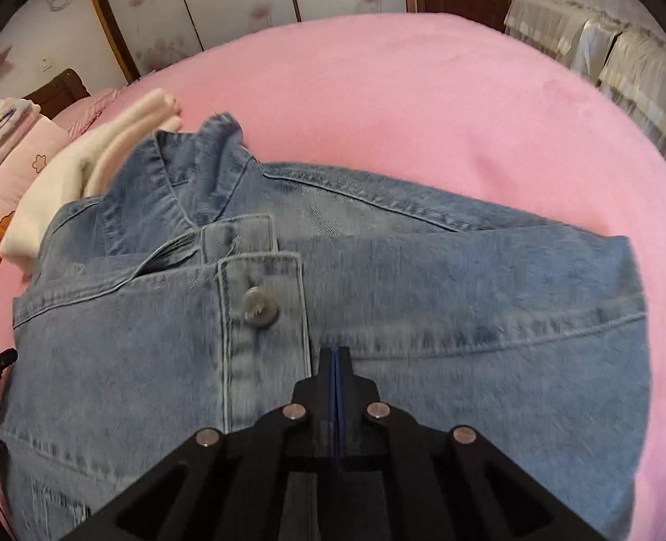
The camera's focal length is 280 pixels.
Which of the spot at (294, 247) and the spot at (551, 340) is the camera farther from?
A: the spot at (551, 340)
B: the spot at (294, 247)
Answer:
B
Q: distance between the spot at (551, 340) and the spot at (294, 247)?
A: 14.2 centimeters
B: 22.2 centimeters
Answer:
A
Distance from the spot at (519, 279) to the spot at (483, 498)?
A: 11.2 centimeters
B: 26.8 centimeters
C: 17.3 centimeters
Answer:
A
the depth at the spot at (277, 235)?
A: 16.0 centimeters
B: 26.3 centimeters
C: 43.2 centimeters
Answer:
A
